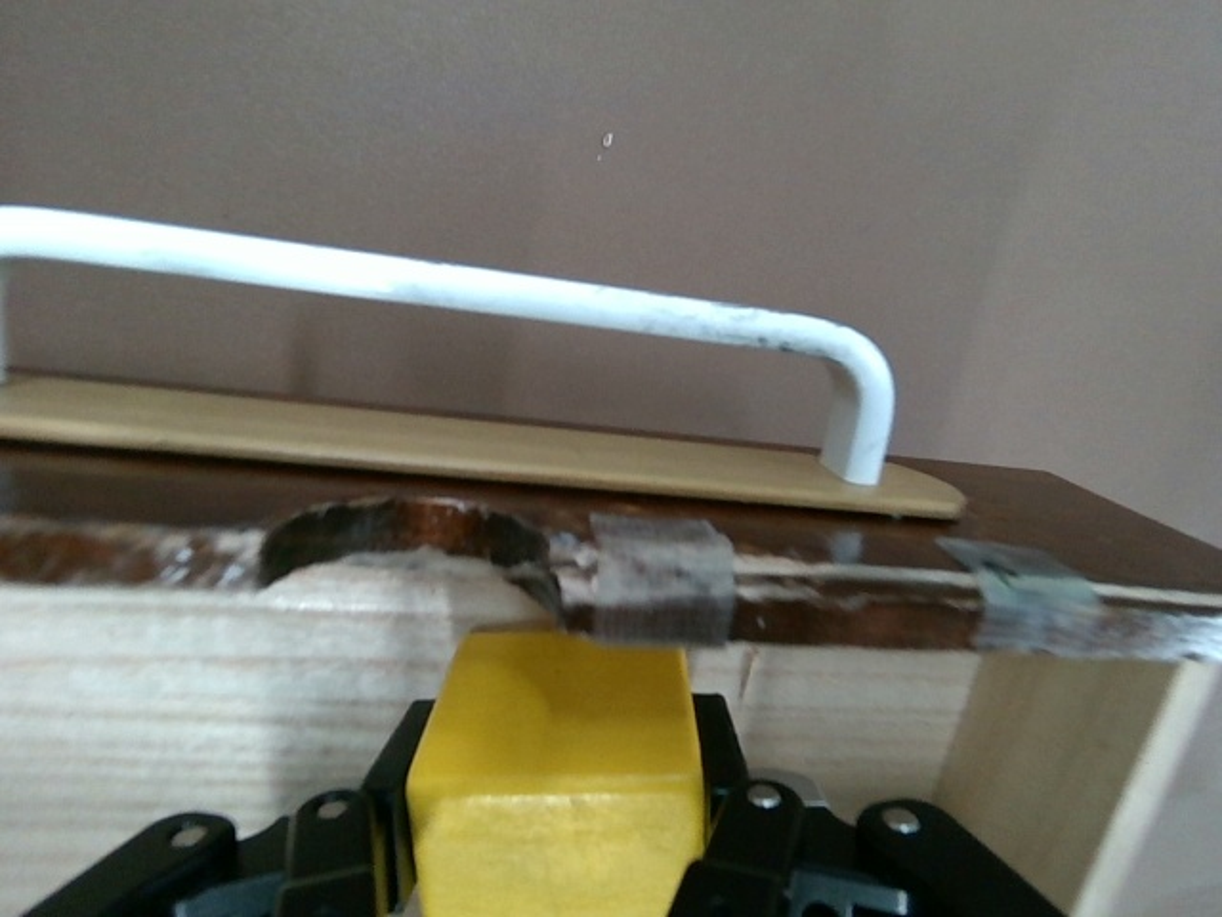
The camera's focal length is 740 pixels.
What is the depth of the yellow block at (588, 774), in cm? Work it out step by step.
True span ≈ 4.7 cm
Endpoints: (409, 774), (701, 774)
Span in the image = 701 - 409 = 292 px
Distance = focal length · true span / span in the image = 740 · 4.7 / 292 = 11.9 cm
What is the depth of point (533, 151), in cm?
24.9
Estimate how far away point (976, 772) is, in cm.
19.4
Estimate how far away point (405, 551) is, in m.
0.108
